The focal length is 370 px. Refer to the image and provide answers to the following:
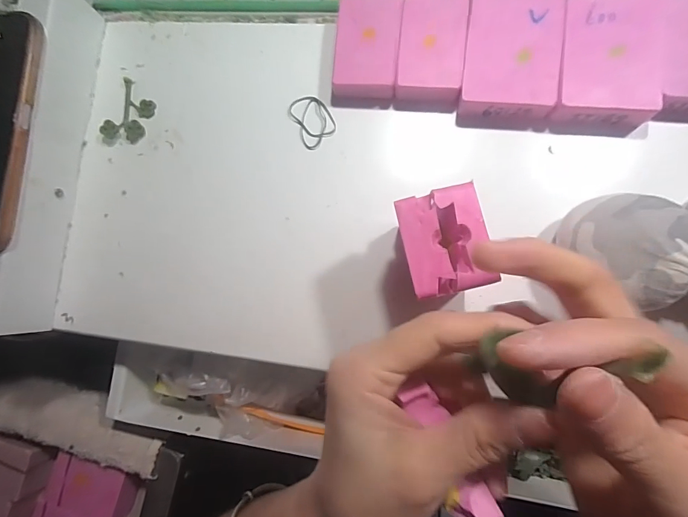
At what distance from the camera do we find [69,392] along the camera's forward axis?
37.3 centimetres

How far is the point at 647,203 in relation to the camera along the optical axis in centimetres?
19.6

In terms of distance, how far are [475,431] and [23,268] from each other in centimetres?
30.1

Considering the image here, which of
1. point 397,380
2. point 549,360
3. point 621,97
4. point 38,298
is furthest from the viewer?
point 38,298

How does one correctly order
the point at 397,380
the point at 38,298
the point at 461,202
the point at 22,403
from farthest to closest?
the point at 22,403 > the point at 38,298 > the point at 461,202 > the point at 397,380

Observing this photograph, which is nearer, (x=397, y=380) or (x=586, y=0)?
(x=397, y=380)

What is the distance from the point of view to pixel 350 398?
14.4 cm

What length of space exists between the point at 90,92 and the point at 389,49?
239mm

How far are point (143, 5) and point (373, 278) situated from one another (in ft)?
0.94

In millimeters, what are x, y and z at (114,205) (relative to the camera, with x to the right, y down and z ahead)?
(-178, -41, 284)

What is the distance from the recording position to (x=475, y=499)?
13.6 cm

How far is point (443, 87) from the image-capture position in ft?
0.80

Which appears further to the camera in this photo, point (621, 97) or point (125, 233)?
point (125, 233)

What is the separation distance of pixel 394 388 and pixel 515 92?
20.3 centimetres

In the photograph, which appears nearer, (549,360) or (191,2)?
(549,360)

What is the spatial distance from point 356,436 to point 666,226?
186 millimetres

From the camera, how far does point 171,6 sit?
292 millimetres

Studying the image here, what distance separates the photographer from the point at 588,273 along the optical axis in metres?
0.14

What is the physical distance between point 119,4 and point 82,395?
1.184ft

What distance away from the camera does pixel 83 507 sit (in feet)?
1.12

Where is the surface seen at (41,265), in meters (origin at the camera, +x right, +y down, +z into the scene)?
(-0.221, 0.005, 0.268)

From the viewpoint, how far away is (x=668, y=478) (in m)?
0.10

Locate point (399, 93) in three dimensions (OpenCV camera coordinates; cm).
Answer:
(3.8, -11.3, 25.2)
